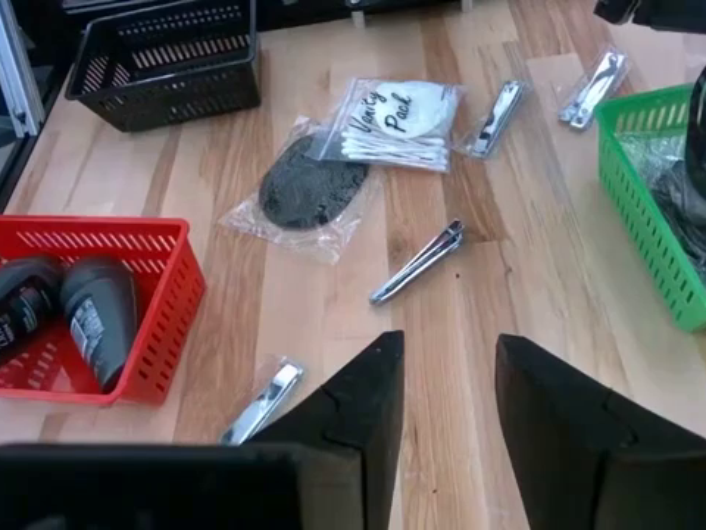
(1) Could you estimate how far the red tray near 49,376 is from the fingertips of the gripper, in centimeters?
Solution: 31.3
